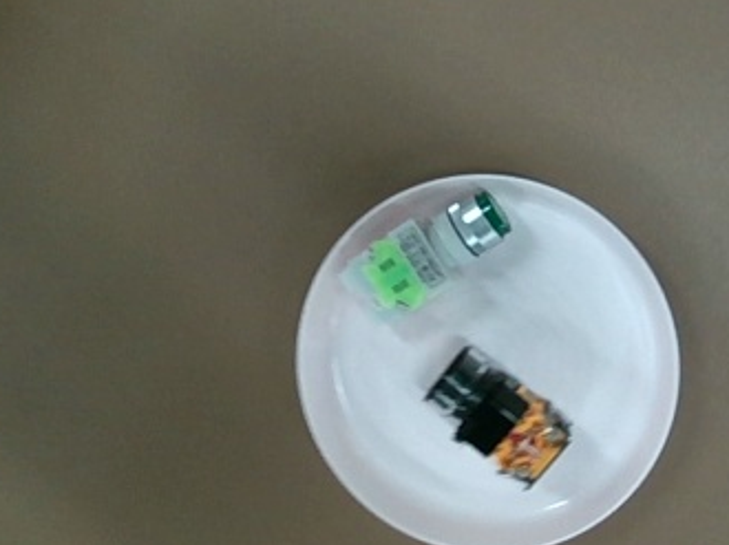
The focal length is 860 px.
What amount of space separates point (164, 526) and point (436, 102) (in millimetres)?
270

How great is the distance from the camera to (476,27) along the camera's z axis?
408 mm

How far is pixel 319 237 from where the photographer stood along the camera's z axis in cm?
44.3

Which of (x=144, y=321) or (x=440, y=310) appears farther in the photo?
(x=144, y=321)

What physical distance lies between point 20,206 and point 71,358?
0.086m

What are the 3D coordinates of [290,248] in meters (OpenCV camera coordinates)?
(-0.036, -0.013, 0.448)

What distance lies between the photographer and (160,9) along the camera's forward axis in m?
0.456

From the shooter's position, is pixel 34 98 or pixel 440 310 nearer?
pixel 440 310

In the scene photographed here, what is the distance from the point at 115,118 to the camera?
0.469 meters

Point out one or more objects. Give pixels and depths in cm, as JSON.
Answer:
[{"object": "orange switch", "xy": [504, 415], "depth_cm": 39.3}]

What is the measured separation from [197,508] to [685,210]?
299 mm

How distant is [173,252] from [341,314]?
0.320 ft

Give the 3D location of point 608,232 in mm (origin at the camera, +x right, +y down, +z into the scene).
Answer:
(113, -19, 386)

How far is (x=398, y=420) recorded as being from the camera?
438 millimetres

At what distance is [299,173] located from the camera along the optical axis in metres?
0.442

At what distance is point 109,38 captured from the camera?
46.6cm

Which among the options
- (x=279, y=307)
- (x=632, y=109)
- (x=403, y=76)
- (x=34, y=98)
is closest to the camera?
(x=632, y=109)

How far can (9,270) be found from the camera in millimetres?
497
